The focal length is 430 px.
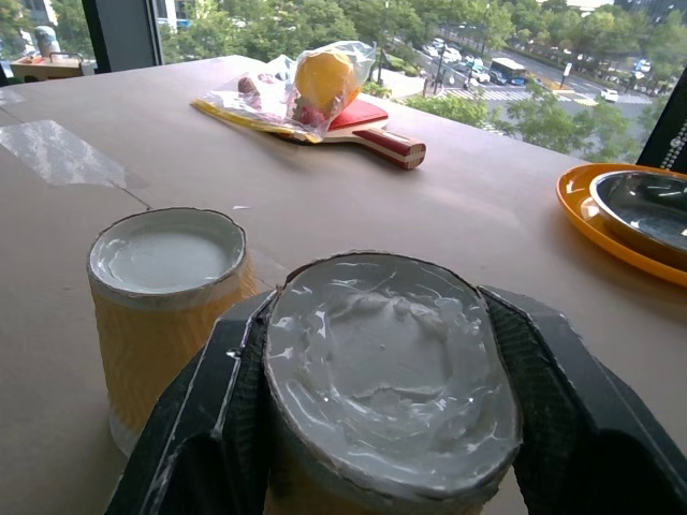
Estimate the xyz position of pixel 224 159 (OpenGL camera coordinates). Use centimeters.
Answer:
(-11.1, 9.7, -42.0)

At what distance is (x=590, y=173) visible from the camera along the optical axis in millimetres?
408

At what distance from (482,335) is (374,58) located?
1.700 feet

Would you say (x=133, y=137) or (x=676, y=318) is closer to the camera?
(x=676, y=318)

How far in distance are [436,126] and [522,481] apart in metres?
0.55

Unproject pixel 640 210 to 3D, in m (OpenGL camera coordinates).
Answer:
(0.273, 0.041, -0.376)

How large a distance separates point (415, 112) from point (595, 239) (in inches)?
13.88

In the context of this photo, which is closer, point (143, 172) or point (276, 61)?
point (143, 172)

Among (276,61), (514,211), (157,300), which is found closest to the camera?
(157,300)

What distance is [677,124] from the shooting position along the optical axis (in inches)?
23.24

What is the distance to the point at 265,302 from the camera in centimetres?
9.1

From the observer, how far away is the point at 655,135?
619 mm

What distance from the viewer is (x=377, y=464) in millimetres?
64

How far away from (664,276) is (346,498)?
0.32 m

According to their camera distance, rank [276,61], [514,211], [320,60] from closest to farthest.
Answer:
1. [514,211]
2. [320,60]
3. [276,61]

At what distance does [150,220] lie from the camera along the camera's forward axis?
0.534 ft

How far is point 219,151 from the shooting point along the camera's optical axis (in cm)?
43.5

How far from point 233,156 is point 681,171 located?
0.60 m

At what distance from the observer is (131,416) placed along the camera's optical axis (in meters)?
0.17

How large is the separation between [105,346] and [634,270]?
1.113 feet

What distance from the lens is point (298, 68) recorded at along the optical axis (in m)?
0.50

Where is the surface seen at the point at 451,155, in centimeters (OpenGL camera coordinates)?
(13.1, 11.6, -48.2)
